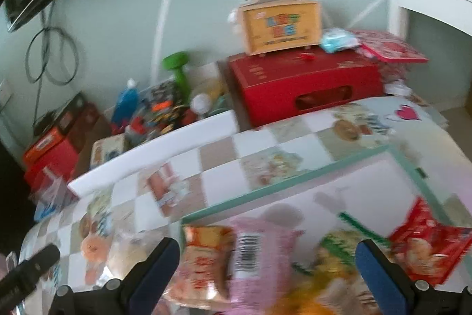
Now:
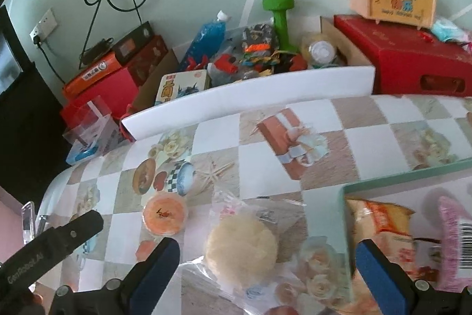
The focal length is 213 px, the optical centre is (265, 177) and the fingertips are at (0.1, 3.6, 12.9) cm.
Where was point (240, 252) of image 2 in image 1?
[122, 265]
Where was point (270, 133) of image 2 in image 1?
[153, 185]
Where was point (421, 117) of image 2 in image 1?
[273, 143]
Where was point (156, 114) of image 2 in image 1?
[89, 178]
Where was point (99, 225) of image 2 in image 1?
[55, 257]
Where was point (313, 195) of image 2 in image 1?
[173, 226]
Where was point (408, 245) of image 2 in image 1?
[207, 254]
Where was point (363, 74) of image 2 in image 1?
[223, 119]
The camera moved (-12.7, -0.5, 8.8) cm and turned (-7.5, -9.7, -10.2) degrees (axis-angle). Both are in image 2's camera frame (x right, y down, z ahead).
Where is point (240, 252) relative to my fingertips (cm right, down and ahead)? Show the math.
In image 1: (122, 265)
Lens distortion: too large to triangulate
Estimated depth ≈ 14.4 cm
Right of the camera ≈ -1.8 cm
Down from the camera ≈ 5.3 cm
From the fingertips = (right, down, depth) - fingertips = (-1.8, 5.3, 14.4) - (0.1, 3.6, 12.9) = (-1.9, 1.7, 1.5) cm
Would the fingertips close on that exact spot? no
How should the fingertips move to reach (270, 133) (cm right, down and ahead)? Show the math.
In image 1: (153, 185)
Lens distortion: too large to triangulate
Estimated depth ≈ 24.3 cm
Right of the camera = (x - centre x) · depth / focal length = (270 - 265) · 24.3 / 213 = 0.6 cm
Down from the camera = (y - centre y) · depth / focal length = (133 - 177) · 24.3 / 213 = -5.0 cm
From the fingertips = (right, down, depth) - fingertips = (0.6, -5.0, 24.3) - (0.1, 3.6, 12.9) = (0.5, -8.6, 11.4) cm
Would the fingertips close on that exact spot? no
